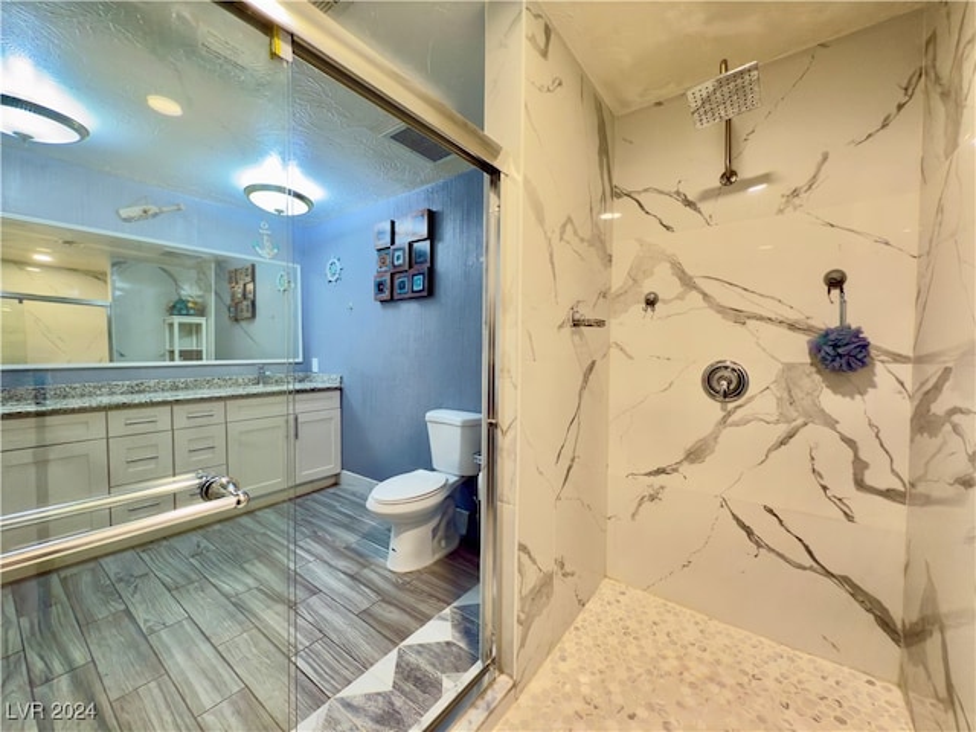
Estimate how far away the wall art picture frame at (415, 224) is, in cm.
250.8
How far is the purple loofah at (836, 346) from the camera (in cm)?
132.8
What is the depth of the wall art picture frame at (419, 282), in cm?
248.6
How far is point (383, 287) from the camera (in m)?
2.693
